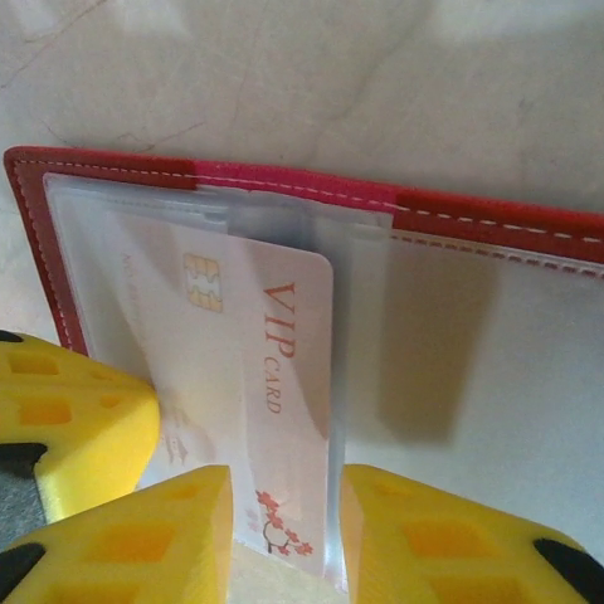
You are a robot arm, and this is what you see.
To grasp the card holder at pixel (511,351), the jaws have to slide right.
